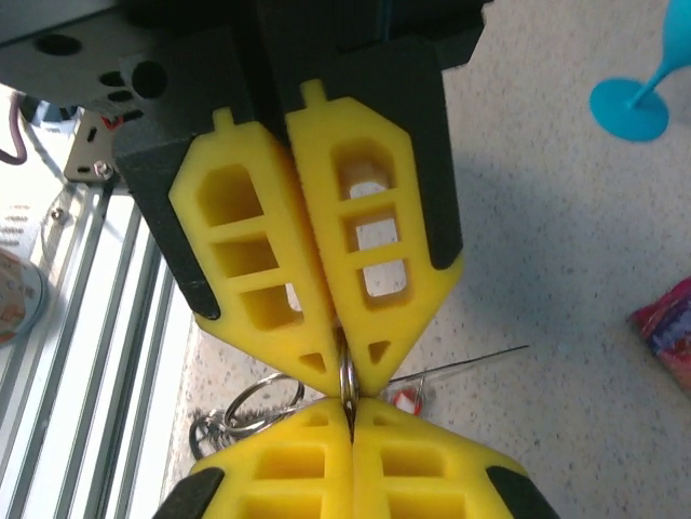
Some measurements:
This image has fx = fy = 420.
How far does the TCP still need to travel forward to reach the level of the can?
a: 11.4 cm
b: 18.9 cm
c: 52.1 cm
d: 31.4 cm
b
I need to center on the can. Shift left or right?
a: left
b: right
a
